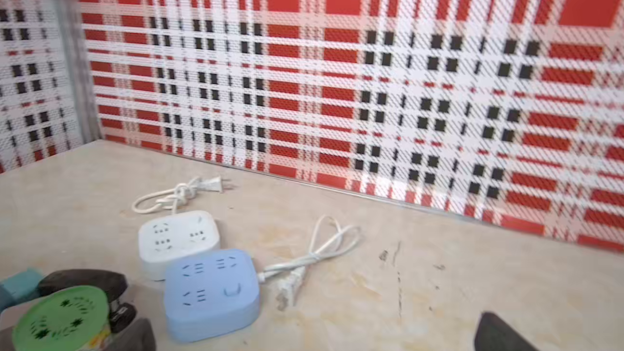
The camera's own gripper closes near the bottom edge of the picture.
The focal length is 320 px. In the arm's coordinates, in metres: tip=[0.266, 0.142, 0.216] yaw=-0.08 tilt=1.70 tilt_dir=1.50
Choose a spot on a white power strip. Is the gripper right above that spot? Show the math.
White power strip: at (174, 236)
Spot straight below the gripper: below the image
Offset right in the image ~ -0.167 m
Offset up in the image ~ 0.300 m
Image right, in the arm's axes = (cos(yaw), sin(yaw)) = (cos(-0.08), sin(-0.08)) = (0.997, -0.080)
Image up, in the arm's axes = (-sin(yaw), cos(yaw)) = (0.080, 0.997)
Move = offset right * image right + offset up * image up = -0.167 * (0.997, -0.080) + 0.300 * (0.080, 0.997) = (-0.142, 0.312) m
New position = tip + move = (0.266, 0.142) + (-0.142, 0.312) = (0.124, 0.454) m
Distance to move = sqrt((-0.142)**2 + 0.312**2) = 0.343 m
Lined up (within 0.02 m)? 0.343 >= 0.02, so no
